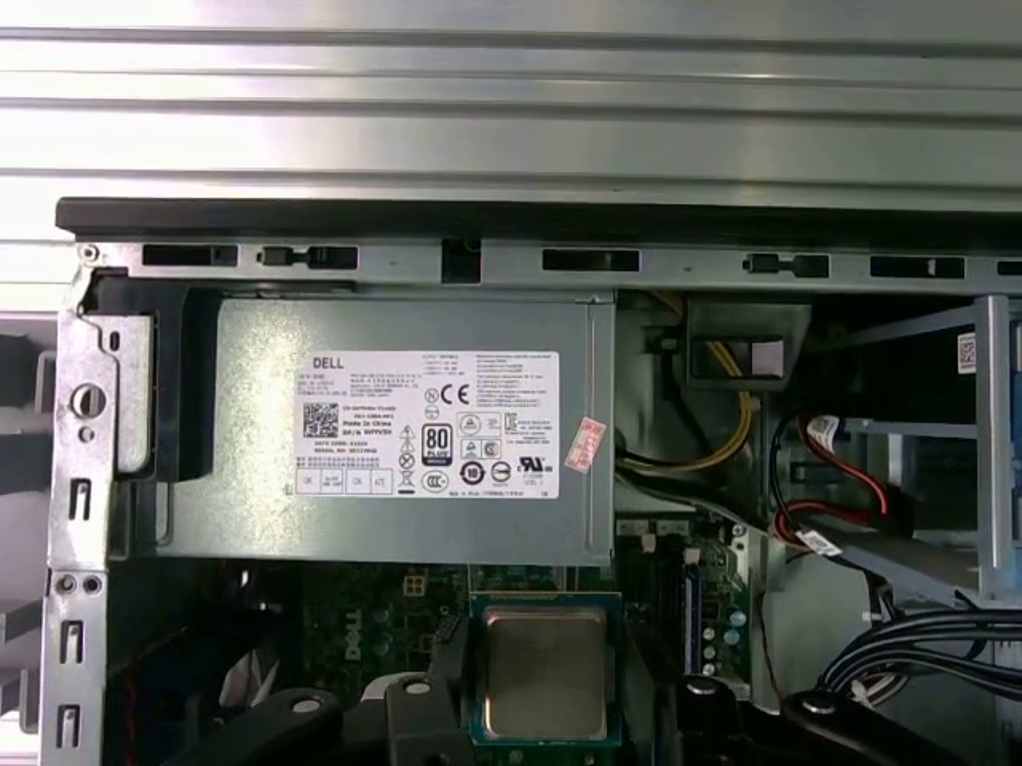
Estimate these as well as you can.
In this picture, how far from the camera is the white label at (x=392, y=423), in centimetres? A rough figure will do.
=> 18 cm
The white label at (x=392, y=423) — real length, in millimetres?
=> 77 mm
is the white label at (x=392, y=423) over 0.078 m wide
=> Nope
